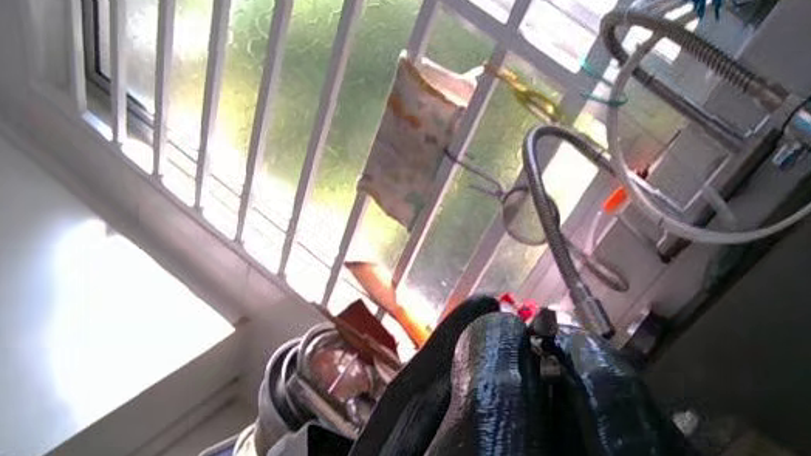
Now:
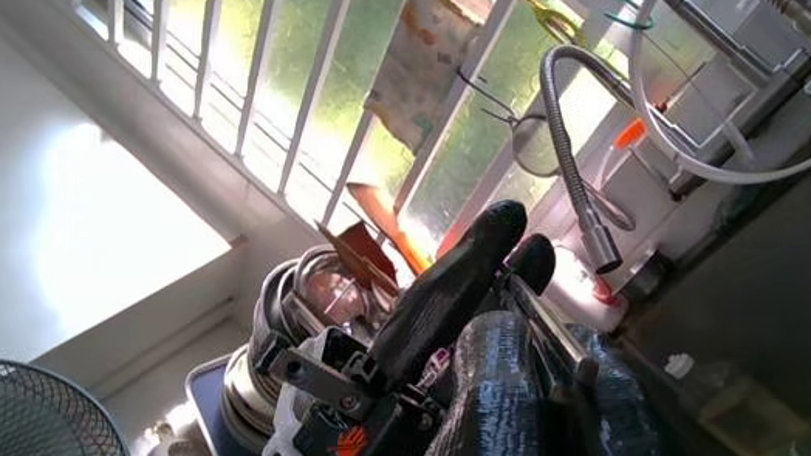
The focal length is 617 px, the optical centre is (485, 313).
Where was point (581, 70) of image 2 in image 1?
[562, 144]
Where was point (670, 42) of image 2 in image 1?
[645, 112]
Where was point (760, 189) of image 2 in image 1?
[745, 248]
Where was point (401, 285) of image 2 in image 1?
[402, 358]
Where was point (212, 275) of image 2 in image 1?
[217, 358]
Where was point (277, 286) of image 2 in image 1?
[281, 367]
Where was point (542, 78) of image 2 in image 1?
[525, 156]
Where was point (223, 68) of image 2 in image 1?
[222, 161]
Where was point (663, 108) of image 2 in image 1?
[644, 174]
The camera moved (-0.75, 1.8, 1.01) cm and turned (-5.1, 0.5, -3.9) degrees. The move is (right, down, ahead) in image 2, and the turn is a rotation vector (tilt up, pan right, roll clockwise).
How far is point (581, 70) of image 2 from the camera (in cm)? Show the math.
Match in image 1: (562, 144)
Lens distortion: small
Without the rotation = (562, 144) rotated by (5.1, -0.5, 3.9) degrees = (572, 89)
Disparity in y = 89 - 70 = 19 px
Pixels from centre = 89 - 313 = -224 px
Depth = (focal length * move down - pixels from centre * move ahead) / disparity = (617 * 1.8 - (-224) * 1.01) / 19 = (1110.6 - (-226.24)) / 19 = 1336.84 / 19 = 70.4 cm
